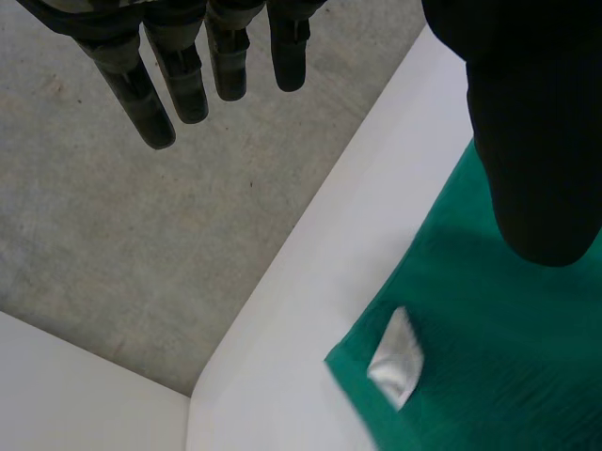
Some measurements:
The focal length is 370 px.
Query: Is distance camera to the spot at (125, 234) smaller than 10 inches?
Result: Nope
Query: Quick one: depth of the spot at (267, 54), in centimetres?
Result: 58.2 centimetres
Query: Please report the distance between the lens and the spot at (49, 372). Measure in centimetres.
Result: 48.7 centimetres
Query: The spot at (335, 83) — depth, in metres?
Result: 0.615 metres
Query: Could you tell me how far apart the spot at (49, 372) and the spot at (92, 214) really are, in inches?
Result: 8.8 inches
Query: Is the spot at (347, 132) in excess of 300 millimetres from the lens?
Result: Yep
